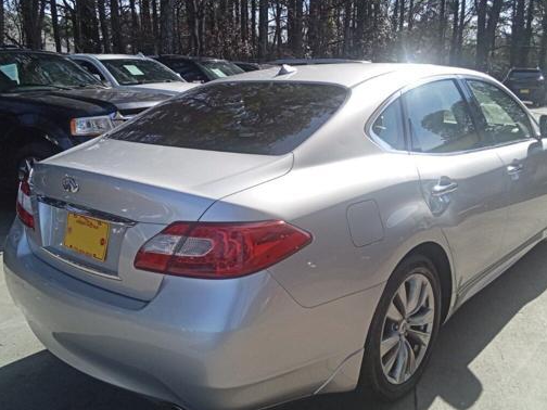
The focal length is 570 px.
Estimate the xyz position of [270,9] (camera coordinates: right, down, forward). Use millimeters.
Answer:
(-131, -9563, 27797)

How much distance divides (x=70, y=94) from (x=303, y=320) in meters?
5.24

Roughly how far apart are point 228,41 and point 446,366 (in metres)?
20.3

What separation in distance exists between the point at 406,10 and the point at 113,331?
4830cm

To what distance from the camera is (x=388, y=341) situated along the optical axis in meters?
2.59

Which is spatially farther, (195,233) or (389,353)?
(389,353)

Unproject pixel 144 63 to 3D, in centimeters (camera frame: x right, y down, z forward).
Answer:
(-223, -245, 987)

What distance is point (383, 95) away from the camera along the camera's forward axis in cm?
285

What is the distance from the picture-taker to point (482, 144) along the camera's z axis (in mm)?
3427

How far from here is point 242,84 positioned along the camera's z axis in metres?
3.34

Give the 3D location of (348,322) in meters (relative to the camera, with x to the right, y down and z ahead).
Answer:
(0.30, 0.47, 2.26)

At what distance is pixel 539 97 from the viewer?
25.1m

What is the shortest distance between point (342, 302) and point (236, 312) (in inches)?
19.4

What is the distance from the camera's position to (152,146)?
270cm

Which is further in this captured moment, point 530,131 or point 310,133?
point 530,131

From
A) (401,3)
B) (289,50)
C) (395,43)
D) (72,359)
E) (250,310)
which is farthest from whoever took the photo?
(401,3)

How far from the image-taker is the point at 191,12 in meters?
19.2

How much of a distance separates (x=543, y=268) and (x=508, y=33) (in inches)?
2188

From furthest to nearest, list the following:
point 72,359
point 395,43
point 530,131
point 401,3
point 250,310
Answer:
point 401,3, point 395,43, point 530,131, point 72,359, point 250,310

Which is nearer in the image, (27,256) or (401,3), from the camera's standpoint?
(27,256)

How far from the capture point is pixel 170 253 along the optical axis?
6.64 feet

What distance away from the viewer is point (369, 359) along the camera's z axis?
8.09 feet

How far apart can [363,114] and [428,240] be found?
67 cm
